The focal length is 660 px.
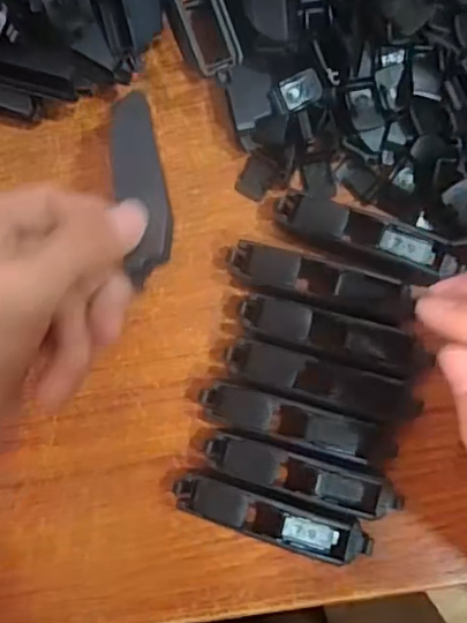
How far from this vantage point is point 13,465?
0.883 ft

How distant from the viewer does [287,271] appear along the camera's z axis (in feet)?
0.847

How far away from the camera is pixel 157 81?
0.278 metres

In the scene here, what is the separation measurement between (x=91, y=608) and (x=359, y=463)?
12.3 centimetres

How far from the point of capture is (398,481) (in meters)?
0.262

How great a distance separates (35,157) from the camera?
0.914ft

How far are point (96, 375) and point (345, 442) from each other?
0.103 metres

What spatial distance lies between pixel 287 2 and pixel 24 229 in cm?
12.9

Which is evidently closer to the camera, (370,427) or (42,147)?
(370,427)

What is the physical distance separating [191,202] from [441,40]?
11.4 centimetres

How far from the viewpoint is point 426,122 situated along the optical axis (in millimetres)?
255

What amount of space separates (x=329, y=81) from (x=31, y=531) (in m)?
0.217

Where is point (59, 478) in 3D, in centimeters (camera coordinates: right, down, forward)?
(-7.2, 6.8, 26.9)

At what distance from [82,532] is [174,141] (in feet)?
0.548

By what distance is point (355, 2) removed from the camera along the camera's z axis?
25.6 centimetres

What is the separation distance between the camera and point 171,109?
277 mm

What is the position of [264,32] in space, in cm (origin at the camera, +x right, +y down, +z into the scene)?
(1.1, -10.5, 24.4)

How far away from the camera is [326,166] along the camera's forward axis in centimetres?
27.2

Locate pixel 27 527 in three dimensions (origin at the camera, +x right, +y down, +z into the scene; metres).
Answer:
(-0.085, 0.088, 0.268)
